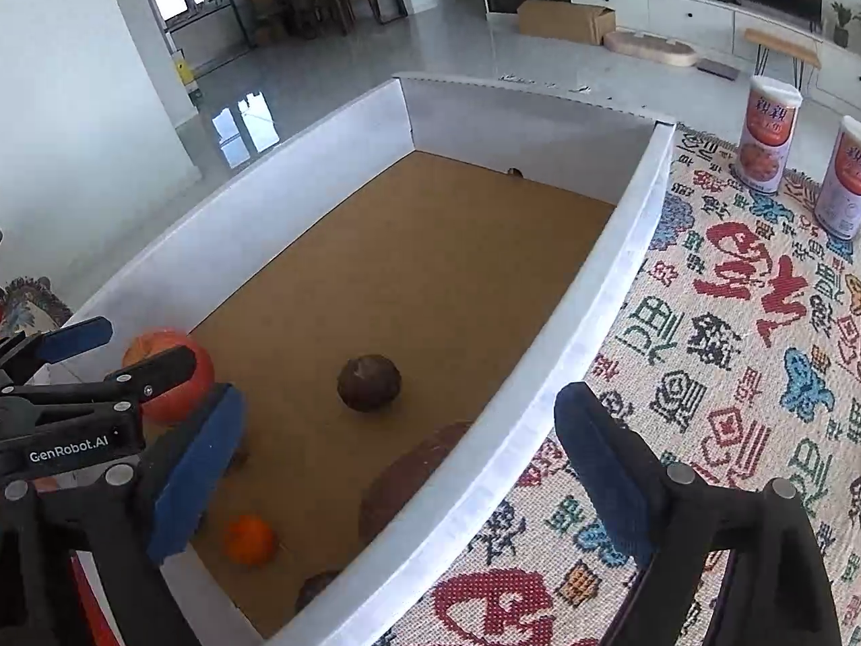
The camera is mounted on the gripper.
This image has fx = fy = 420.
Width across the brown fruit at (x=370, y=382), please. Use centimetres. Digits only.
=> 3.9
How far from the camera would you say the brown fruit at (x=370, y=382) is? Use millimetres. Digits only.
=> 248
